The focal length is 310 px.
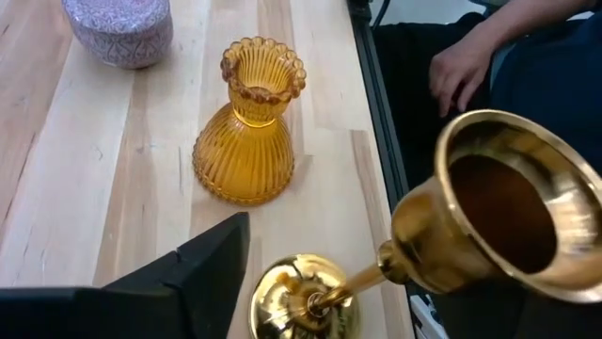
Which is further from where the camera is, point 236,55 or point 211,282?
point 236,55

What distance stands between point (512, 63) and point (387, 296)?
460mm

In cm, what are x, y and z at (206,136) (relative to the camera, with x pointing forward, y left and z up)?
(18.7, 6.0, 2.3)

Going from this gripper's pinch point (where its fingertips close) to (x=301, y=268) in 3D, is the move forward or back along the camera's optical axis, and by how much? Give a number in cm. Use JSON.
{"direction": "forward", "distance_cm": 8.2}

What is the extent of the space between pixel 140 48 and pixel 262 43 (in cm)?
10.4

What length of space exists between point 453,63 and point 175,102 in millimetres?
453

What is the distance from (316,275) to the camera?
191 mm

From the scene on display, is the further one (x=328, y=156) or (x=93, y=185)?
(x=328, y=156)

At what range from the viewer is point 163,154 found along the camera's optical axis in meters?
0.201

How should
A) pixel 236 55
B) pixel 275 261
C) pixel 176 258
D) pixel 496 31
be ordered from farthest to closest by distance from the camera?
pixel 496 31 > pixel 275 261 > pixel 236 55 > pixel 176 258

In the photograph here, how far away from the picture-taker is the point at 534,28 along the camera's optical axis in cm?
48.4

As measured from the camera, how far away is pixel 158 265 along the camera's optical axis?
2.67 inches

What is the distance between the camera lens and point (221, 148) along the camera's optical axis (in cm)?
17.9

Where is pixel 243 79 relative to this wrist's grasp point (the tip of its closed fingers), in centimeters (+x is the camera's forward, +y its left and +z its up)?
(4.4, 4.1, 6.6)

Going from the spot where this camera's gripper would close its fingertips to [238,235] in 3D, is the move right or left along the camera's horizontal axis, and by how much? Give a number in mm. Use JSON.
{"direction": "left", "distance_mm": 30}

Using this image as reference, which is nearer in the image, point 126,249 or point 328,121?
point 126,249

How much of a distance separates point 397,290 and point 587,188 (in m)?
0.163

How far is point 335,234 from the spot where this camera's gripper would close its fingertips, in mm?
119

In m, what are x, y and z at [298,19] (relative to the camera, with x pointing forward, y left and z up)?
(0.296, 0.005, 0.150)

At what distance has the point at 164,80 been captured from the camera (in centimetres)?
22.1

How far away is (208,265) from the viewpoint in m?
0.071

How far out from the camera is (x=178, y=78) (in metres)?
0.225

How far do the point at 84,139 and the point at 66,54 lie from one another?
0.066m

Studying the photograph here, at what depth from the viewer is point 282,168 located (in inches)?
7.71

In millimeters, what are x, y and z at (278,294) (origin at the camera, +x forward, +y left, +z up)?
(182, 15, -72)

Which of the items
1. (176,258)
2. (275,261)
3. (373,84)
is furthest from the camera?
(373,84)

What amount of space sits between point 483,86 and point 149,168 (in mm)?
532
